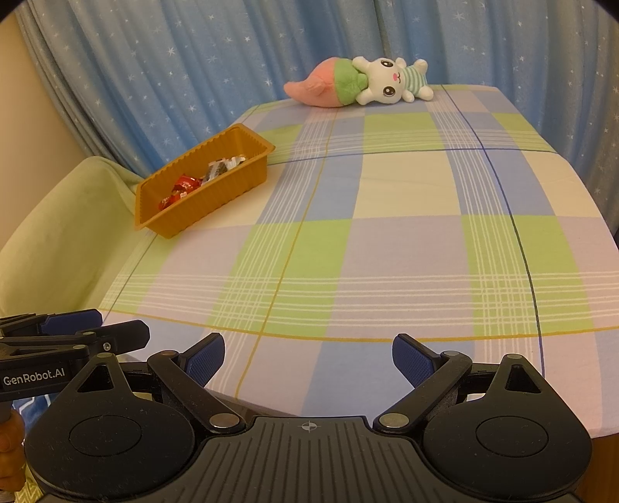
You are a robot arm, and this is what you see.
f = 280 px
Q: How far away from the viewer does the spot at (191, 176) sit (centimeters)? Reply in plain English.
A: The spot at (191, 176) sits about 57.9 centimetres away.
Q: Measure the spot at (77, 337) to the spot at (493, 243), straight line. (Unit: centimeters) Reply in plain English.
A: I'd say 39.2 centimetres.
Q: In terms of distance to the camera, which is greater: the spot at (513, 64) or the spot at (77, 337)? Reply in plain English.
A: The spot at (513, 64), by depth.
Q: Tell me how far it is between the spot at (191, 176) and the spot at (513, 64). (Unit: centimeters) Reply in plain English.
A: My estimate is 102.1 centimetres.
Q: Of the spot at (190, 304) and the spot at (493, 243), which one is farther from the camera? Reply in plain English.
A: I'd go with the spot at (190, 304).
Q: At what distance from the camera does the spot at (436, 66) appear (centimeters)? Reply in plain English.
A: Its depth is about 66.5 centimetres.
Q: How far off is the spot at (235, 96) from whoever took this picture (centimeters)? Reply in plain English.
A: It's 90.7 centimetres away.
Q: From the spot at (190, 304), how far is the spot at (235, 96) (centimeters)? Reply in plain English.
A: They're about 87.5 centimetres apart.
